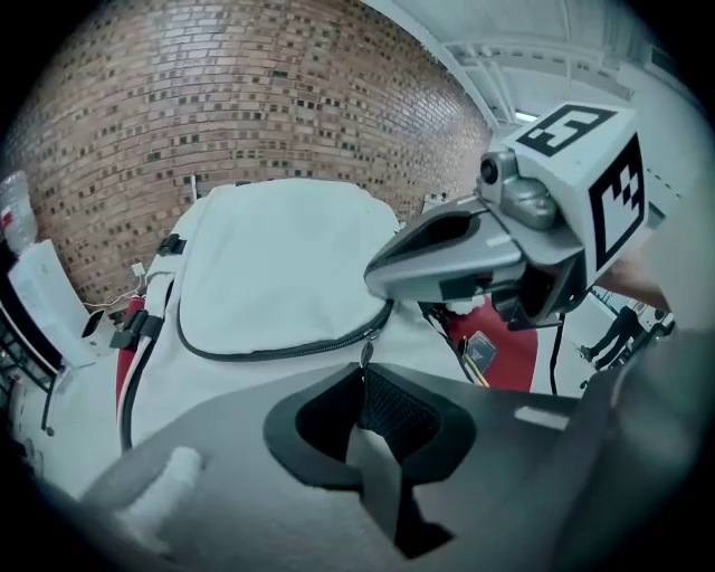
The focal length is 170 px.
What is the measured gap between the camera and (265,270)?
0.166m

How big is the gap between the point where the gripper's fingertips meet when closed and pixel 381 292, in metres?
0.050

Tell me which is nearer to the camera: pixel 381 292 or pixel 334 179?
pixel 381 292

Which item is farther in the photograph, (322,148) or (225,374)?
(322,148)

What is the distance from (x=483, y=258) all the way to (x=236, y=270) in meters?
0.217

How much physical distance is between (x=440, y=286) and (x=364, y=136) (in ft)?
5.130

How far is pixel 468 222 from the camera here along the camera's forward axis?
10.8 centimetres

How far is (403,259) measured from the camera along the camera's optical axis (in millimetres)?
112

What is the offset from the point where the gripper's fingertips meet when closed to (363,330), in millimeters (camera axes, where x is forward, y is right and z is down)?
(34, -5, -10)

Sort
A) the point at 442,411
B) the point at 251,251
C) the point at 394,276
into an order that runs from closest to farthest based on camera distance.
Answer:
the point at 442,411 < the point at 394,276 < the point at 251,251

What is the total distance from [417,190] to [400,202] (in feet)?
1.006

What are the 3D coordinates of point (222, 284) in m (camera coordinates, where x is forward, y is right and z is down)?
(0.149, -0.146, 0.003)

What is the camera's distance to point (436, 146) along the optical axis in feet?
5.229

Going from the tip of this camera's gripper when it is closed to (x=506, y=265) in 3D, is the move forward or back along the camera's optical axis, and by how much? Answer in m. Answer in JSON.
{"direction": "back", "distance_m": 0.041}

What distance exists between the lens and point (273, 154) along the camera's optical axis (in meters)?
0.864

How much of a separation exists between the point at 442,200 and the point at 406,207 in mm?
664

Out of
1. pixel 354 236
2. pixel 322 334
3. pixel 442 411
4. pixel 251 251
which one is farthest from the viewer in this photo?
pixel 354 236

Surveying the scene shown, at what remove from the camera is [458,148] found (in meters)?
1.820

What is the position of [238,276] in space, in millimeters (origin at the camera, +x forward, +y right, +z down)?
(157, -130, -5)

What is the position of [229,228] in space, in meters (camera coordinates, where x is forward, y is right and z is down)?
(0.186, -0.174, -0.070)

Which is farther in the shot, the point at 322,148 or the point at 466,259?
the point at 322,148

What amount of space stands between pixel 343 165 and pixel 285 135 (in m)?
0.501

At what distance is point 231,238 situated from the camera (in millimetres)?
179

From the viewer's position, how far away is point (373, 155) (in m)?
1.277

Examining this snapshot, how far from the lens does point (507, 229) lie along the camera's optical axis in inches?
2.89

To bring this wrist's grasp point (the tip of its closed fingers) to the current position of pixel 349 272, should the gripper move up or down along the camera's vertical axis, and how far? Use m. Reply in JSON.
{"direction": "up", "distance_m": 0.064}

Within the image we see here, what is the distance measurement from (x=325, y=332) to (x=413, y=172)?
6.757 ft
